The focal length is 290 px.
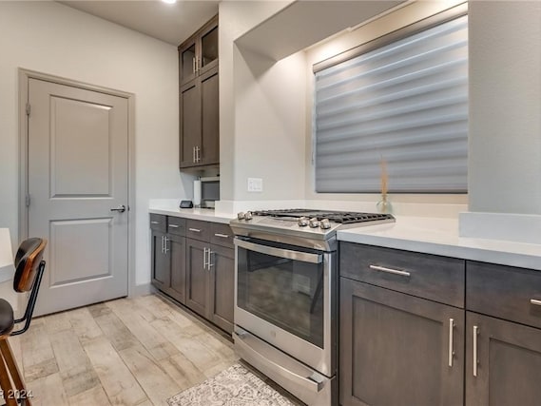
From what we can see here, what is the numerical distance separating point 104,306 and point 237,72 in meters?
2.53

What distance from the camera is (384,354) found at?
4.09 feet

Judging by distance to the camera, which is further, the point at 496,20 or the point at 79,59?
the point at 79,59

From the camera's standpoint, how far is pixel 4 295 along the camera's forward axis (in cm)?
246

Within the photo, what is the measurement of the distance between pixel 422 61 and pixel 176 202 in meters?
2.81

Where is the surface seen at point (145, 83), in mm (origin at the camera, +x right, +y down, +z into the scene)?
(-1348, -1302, 3233)

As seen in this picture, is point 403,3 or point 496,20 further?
point 403,3

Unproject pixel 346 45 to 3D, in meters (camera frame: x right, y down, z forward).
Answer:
(0.64, -1.33, 2.43)

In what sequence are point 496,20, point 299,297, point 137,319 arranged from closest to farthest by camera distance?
point 496,20 → point 299,297 → point 137,319

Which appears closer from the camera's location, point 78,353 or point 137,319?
point 78,353

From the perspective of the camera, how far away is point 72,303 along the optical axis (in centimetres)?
284

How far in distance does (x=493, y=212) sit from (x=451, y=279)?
377 mm

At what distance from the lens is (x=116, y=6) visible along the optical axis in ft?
8.93

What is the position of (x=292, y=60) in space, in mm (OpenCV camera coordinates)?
(210, -1341, 2734)

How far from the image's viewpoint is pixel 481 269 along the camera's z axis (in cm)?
97

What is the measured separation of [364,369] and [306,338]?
1.05 ft

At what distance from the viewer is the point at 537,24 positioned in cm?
106

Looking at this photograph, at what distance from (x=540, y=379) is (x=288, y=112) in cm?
243

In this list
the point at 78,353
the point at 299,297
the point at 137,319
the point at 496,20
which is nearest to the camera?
the point at 496,20

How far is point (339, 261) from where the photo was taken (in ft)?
4.69

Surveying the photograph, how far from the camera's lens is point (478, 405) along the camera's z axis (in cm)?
98

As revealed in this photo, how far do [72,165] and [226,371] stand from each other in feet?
7.64

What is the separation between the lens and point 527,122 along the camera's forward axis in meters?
1.09
